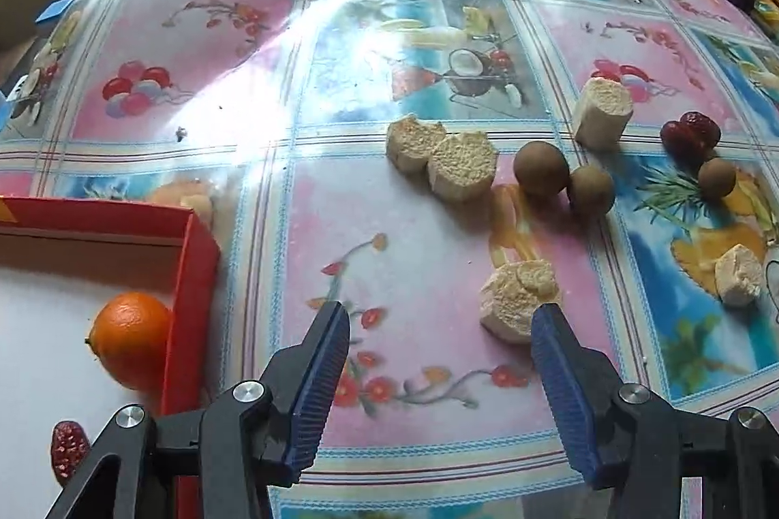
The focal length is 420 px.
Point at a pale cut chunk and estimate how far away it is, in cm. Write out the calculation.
Position in the image: (464, 160)
Edge pixels: (428, 171), (496, 163)
Size in the image = √((496 - 428)² + (171 - 163)²) = 68 px
Real size ≈ 2.8 cm
Depth = focal length · real size / size in the image = 420 · 2.8 / 68 = 17.3 cm
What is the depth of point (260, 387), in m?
0.077
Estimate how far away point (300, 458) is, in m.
0.070
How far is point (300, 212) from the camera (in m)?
0.172
